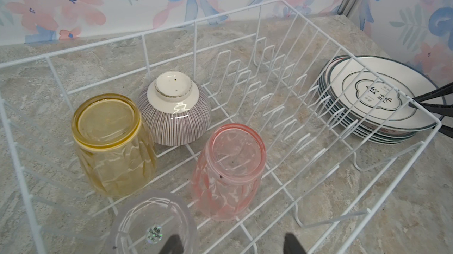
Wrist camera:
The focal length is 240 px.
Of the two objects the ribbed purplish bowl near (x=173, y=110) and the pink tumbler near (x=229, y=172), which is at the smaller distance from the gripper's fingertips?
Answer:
the pink tumbler
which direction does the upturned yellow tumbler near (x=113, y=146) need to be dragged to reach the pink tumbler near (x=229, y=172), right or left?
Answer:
right
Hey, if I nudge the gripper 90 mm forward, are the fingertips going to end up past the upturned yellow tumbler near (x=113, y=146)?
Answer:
no
